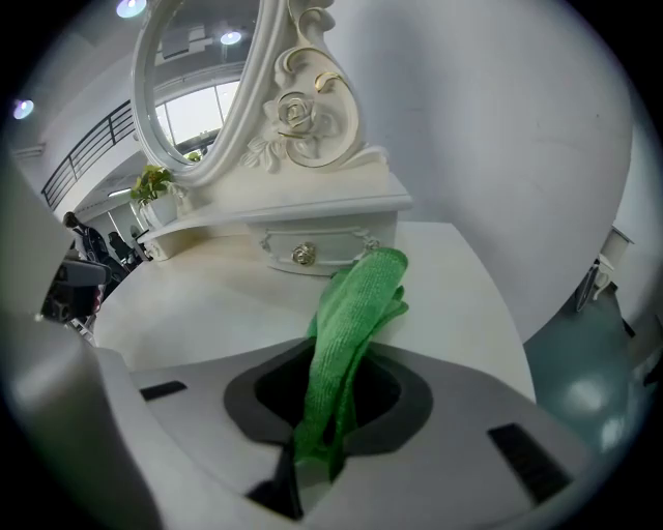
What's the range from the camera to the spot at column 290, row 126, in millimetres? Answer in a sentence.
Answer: The z-distance from the camera to the spot at column 290, row 126 is 167 millimetres.
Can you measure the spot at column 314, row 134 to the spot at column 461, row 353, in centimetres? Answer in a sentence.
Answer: Going straight from the spot at column 314, row 134 to the spot at column 461, row 353 covers 29.0 centimetres.
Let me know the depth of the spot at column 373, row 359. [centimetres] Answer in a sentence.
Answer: From where the picture was taken, the spot at column 373, row 359 is about 6.7 centimetres away.
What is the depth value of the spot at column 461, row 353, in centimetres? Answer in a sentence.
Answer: The spot at column 461, row 353 is at a depth of 8.9 centimetres.
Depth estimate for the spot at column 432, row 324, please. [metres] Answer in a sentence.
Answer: The spot at column 432, row 324 appears at a camera distance of 0.114 metres.
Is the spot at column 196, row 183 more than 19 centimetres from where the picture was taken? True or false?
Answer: true
